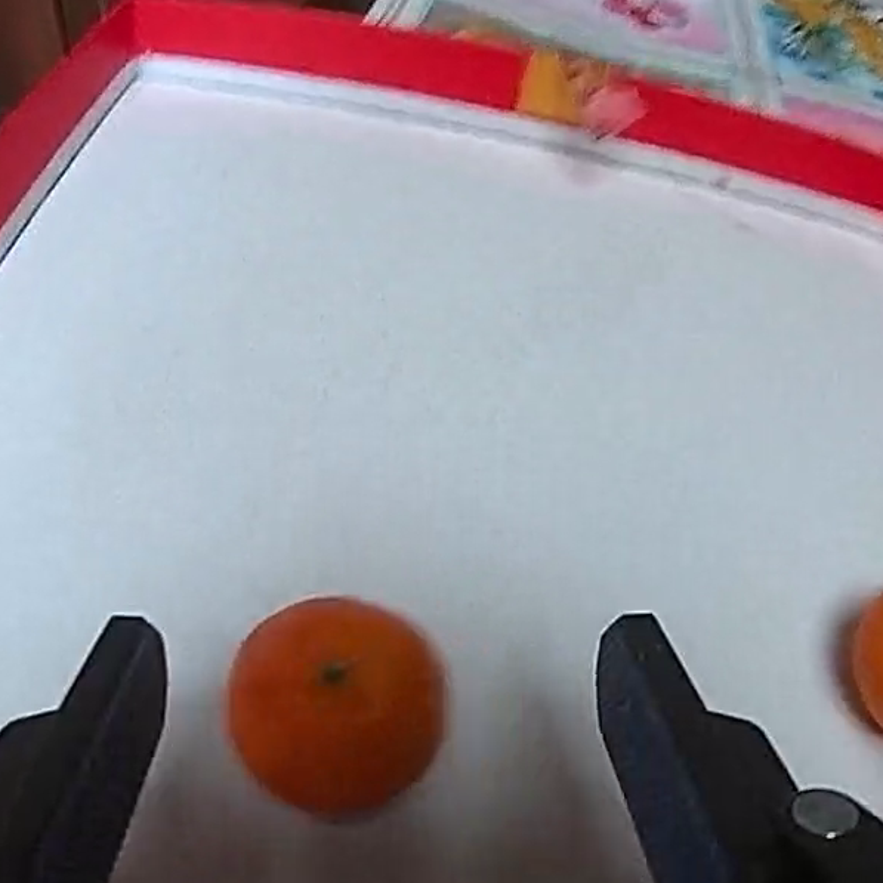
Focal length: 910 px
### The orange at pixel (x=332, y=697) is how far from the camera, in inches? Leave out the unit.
4.8

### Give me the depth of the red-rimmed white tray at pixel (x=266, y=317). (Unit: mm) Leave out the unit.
211

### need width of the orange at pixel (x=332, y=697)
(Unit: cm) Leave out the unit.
3.2

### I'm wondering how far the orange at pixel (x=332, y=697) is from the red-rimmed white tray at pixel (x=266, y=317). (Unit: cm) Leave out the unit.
10.9

